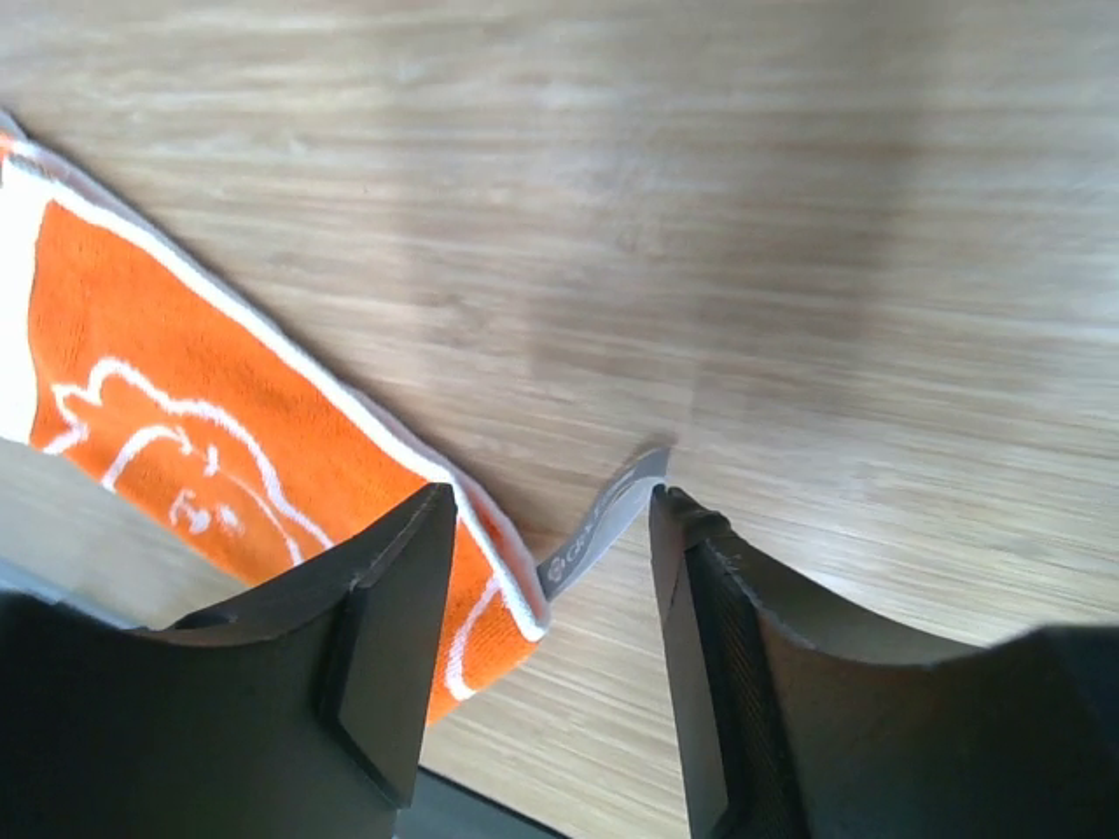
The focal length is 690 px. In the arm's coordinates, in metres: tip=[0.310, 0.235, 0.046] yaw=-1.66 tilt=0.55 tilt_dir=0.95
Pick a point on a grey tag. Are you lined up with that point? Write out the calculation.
Grey tag: pixel (623, 499)
Where the gripper would land: (617, 418)
Error right in the image ≈ 0.006 m
Error up in the image ≈ -0.021 m
Image right, in the arm's axes = (cos(yaw), sin(yaw)) = (cos(-1.66), sin(-1.66)) = (-0.089, -0.996)
Image up, in the arm's axes = (-sin(yaw), cos(yaw)) = (0.996, -0.089)
Move = error right × image right + error up × image up = 0.006 × (-0.089, -0.996) + (-0.021) × (0.996, -0.089) = (-0.021, -0.004) m
New position = tip + move = (0.310, 0.235) + (-0.021, -0.004) = (0.289, 0.231) m
Length of the move = √((-0.021)² + (-0.004)²) = 0.021 m
Lined up (within 0.02 m)? 0.021 ≥ 0.02, so no
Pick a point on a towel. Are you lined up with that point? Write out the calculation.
Towel: pixel (145, 374)
Where the gripper would land: (617, 418)
Error right in the image ≈ -0.175 m
Error up in the image ≈ -0.027 m (measured parallel to the ground, though from here the point appears above the landing spot)
Image right, in the arm's axes = (cos(yaw), sin(yaw)) = (cos(-1.66), sin(-1.66)) = (-0.089, -0.996)
Image up, in the arm's axes = (-sin(yaw), cos(yaw)) = (0.996, -0.089)
Move = error right × image right + error up × image up = -0.175 × (-0.089, -0.996) + (-0.027) × (0.996, -0.089) = (-0.011, 0.177) m
New position = tip + move = (0.310, 0.235) + (-0.011, 0.177) = (0.299, 0.412) m
Length of the move = √((-0.011)² + 0.177²) = 0.177 m
Lined up (within 0.02 m)? 0.177 ≥ 0.02, so no
